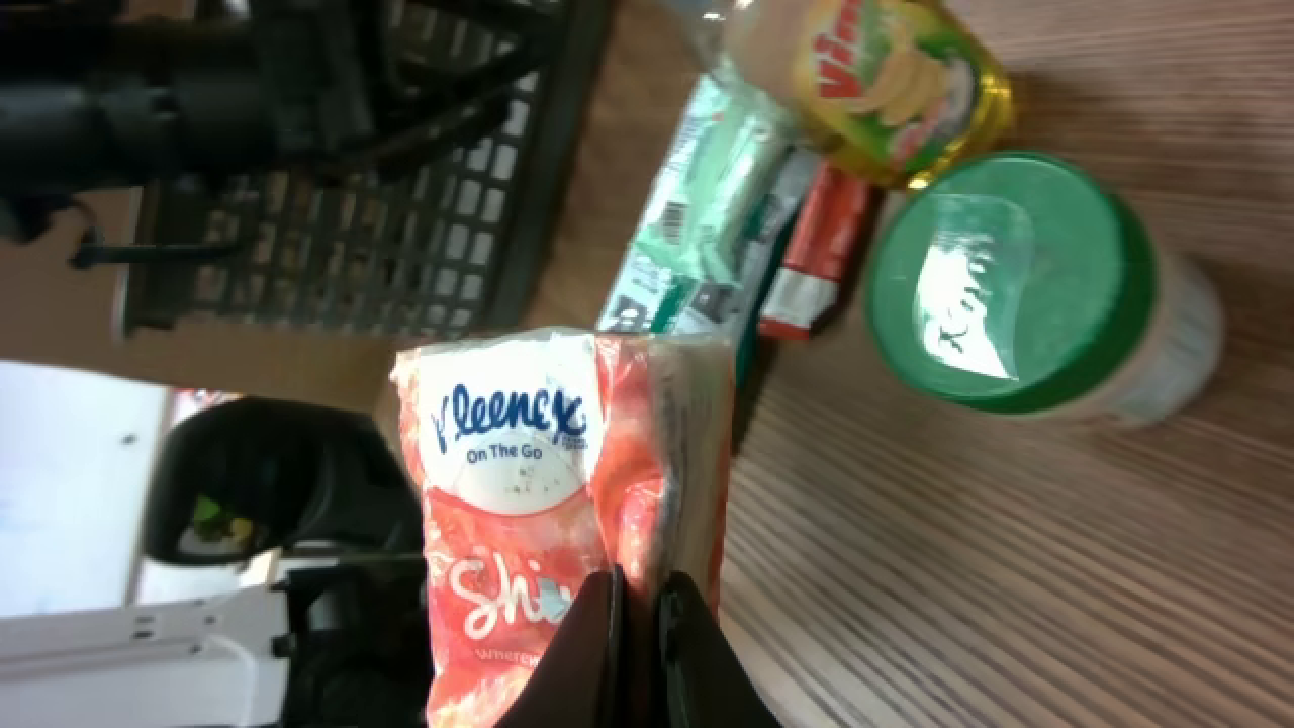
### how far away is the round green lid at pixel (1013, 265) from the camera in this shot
Maybe 16.0 centimeters.

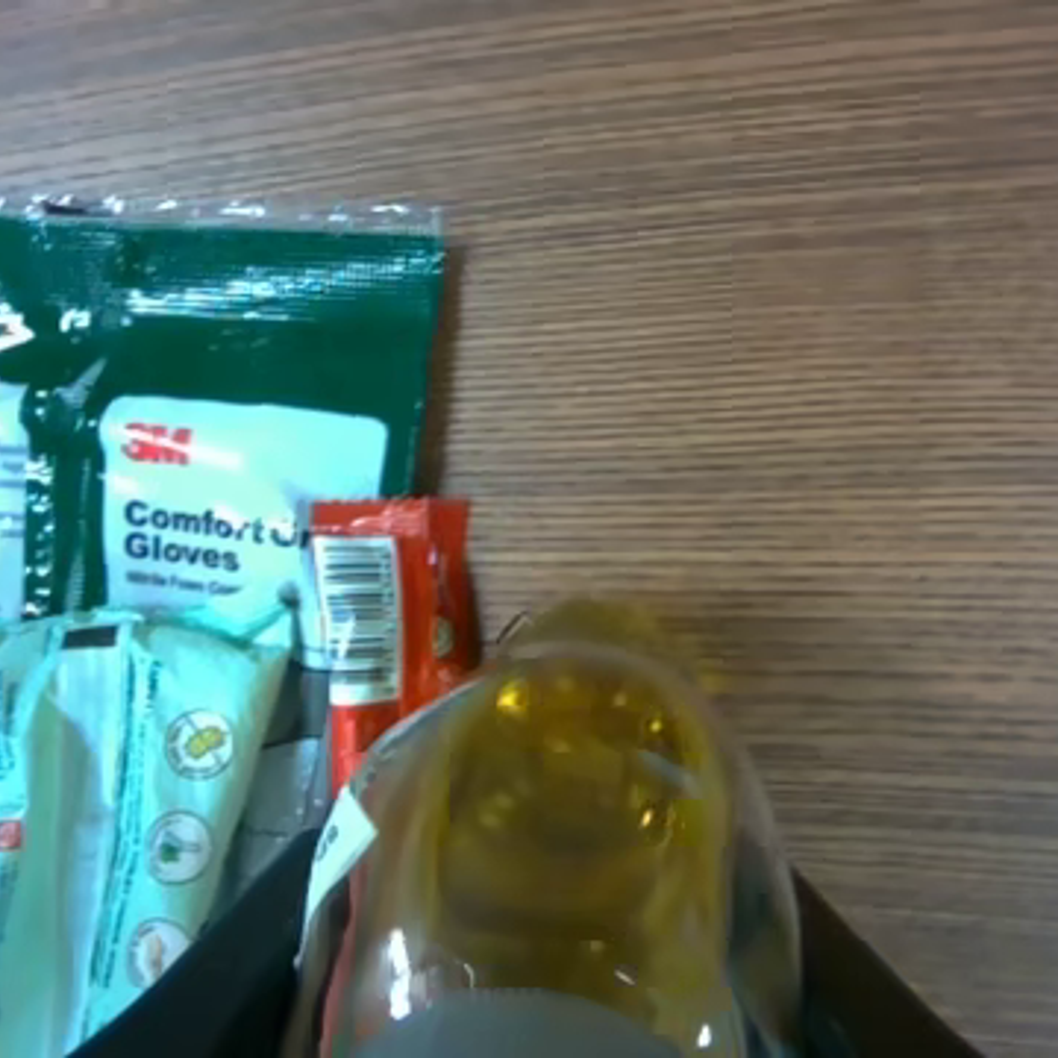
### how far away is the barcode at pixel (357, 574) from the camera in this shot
Maybe 18.8 centimeters.

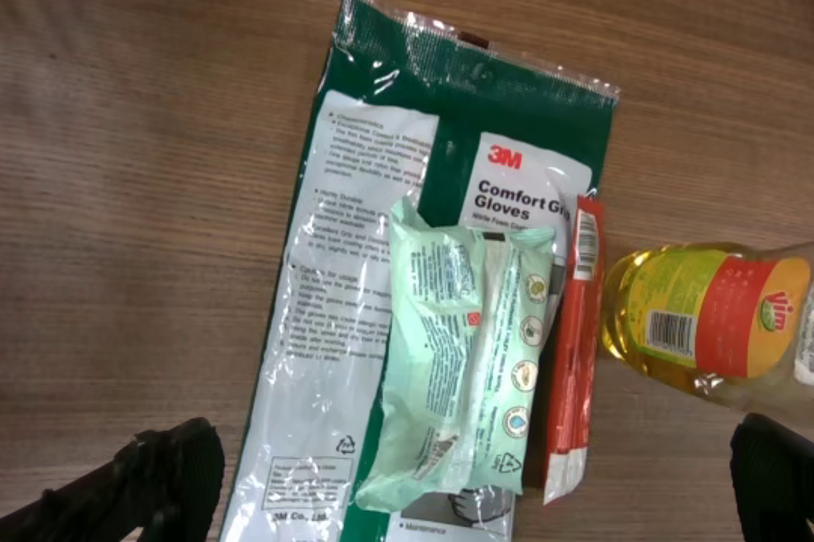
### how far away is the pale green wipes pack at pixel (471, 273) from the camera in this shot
Maybe 19.4 centimeters.

